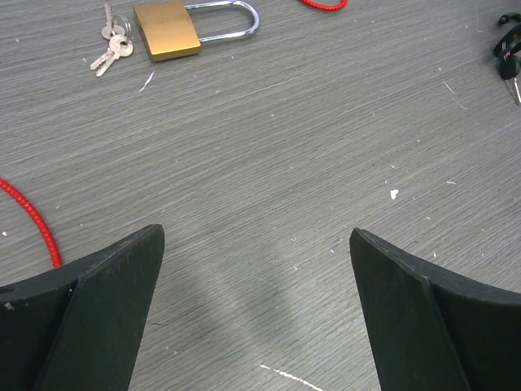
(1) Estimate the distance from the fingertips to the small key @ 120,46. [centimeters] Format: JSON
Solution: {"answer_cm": 23.4}
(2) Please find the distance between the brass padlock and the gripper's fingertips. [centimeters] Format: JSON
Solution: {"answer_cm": 22.6}
